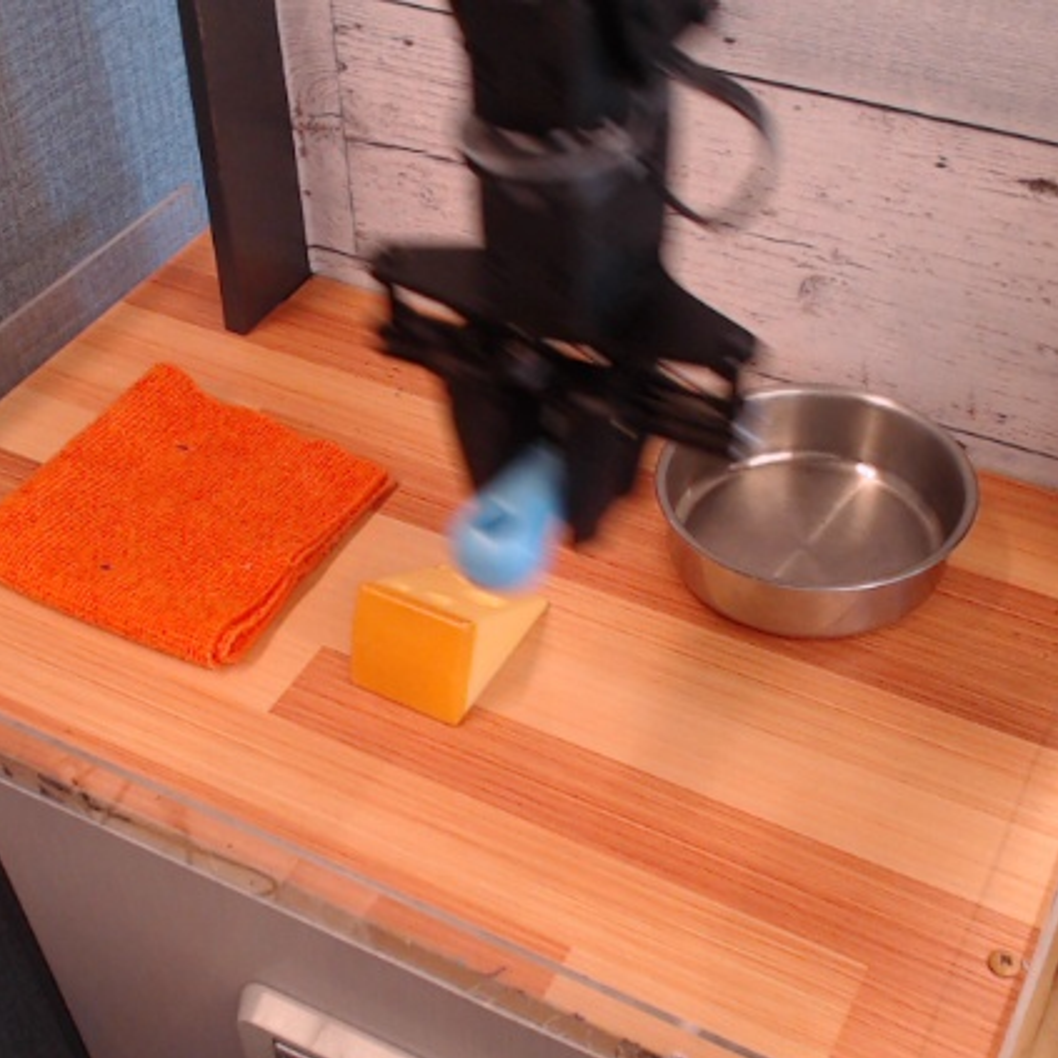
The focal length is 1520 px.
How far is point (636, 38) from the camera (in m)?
0.301
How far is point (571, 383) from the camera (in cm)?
37.0
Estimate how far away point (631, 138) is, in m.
0.325
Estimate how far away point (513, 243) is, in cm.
34.1
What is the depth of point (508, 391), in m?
0.382
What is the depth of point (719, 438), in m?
0.359
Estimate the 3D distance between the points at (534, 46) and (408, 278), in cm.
7.9
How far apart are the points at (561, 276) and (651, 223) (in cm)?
3.4
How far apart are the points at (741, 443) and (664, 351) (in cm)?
3.1
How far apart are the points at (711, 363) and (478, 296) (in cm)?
6.0
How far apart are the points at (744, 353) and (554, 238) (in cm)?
5.0
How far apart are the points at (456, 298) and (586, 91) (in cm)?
7.0
